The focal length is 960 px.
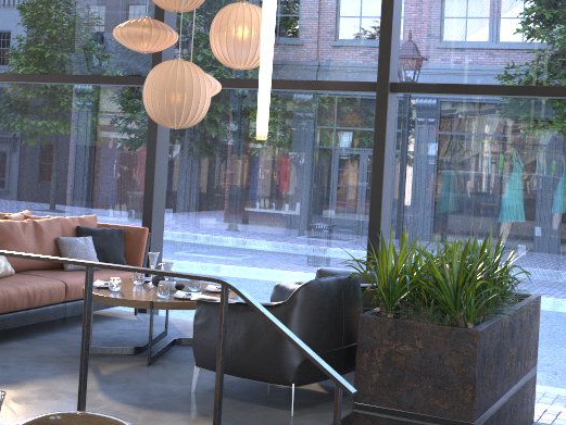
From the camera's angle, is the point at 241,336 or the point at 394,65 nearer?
the point at 241,336

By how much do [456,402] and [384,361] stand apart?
459 millimetres

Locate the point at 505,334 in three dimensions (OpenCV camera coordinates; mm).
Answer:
(1350, 734, 5885)

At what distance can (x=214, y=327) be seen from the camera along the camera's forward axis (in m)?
5.59

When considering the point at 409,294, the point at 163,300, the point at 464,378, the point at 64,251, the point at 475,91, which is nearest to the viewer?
the point at 464,378

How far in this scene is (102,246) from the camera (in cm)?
804

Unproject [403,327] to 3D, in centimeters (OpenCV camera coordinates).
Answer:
(68, 64, 544)

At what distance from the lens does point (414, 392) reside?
5423mm

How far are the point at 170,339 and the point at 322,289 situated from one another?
7.04ft

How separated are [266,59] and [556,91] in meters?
4.33

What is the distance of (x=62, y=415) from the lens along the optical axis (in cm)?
441

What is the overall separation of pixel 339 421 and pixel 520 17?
4039 mm

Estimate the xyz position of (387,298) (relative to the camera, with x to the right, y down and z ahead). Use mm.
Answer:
(595, 487, 5533)

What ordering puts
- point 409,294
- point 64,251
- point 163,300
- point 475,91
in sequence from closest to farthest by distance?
point 409,294 → point 163,300 → point 475,91 → point 64,251

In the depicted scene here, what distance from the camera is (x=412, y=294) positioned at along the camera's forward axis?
5877 mm

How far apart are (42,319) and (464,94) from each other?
3.51 m

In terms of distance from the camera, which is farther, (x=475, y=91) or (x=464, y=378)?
(x=475, y=91)

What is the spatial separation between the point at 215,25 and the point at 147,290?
1.91 meters

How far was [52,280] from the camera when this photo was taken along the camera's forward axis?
7.24m

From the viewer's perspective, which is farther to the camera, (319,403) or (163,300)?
(163,300)

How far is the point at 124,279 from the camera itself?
724 centimetres

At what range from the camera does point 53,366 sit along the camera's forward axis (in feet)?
20.3

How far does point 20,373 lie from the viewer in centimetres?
598
